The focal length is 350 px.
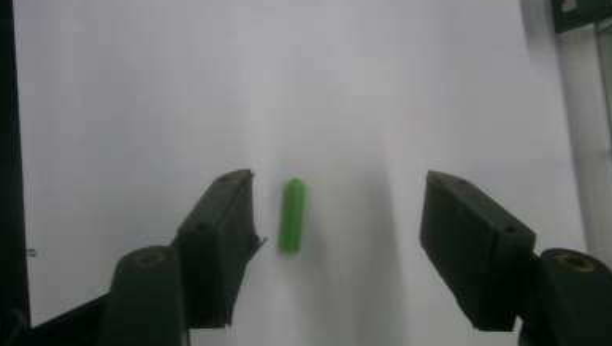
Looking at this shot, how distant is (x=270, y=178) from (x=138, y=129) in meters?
0.051

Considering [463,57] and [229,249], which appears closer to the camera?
[229,249]

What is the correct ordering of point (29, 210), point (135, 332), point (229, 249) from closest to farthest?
point (135, 332)
point (229, 249)
point (29, 210)

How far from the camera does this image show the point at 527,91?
129 mm

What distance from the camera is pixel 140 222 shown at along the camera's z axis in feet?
0.404

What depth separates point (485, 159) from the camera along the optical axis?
127 mm

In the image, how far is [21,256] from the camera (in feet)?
0.399

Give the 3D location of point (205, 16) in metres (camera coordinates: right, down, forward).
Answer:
(-0.037, -0.058, 0.126)

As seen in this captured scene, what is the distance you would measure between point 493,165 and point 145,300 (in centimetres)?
12.2

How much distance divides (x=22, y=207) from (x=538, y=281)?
156 mm

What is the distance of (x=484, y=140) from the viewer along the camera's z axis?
0.128m

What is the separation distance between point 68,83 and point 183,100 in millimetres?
42

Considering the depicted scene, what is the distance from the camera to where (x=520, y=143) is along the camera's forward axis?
12.8 centimetres

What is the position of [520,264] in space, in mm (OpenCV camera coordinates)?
(43, 18, 68)

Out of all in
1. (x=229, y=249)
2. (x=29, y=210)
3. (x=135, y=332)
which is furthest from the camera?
(x=29, y=210)

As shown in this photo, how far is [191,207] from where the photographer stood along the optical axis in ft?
0.406

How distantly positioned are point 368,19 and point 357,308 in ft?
0.348

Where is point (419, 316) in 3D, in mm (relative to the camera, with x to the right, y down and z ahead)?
(41, 52, 124)

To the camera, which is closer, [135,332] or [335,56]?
[135,332]

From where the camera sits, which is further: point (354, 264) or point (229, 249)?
point (354, 264)

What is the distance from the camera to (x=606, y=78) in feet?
0.417

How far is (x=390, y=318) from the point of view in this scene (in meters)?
0.124

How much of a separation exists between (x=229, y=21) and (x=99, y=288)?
10.7 centimetres
